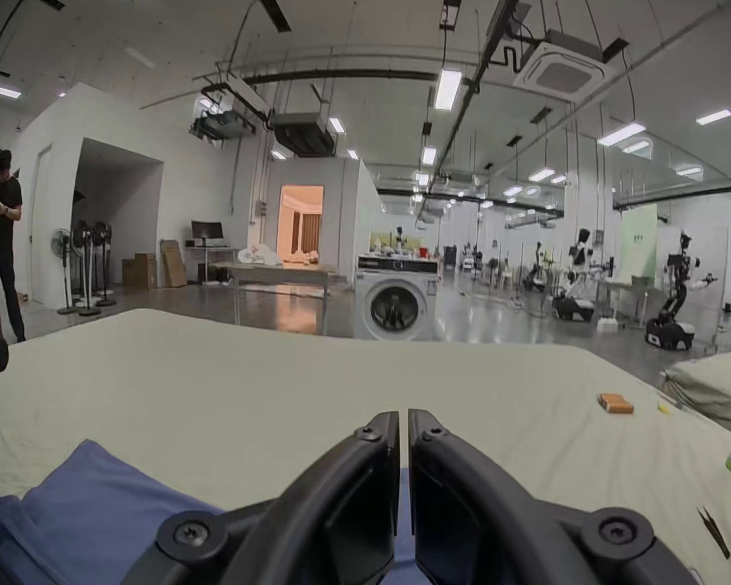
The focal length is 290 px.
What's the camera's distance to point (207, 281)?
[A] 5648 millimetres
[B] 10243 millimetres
A
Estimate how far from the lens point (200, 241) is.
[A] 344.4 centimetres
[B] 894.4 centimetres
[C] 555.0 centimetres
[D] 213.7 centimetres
C
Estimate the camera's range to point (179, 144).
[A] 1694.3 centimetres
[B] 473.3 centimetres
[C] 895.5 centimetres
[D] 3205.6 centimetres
B
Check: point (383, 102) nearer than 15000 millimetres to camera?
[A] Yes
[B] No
A
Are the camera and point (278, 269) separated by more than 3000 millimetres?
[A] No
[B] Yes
A
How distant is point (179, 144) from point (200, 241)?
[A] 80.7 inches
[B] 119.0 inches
A
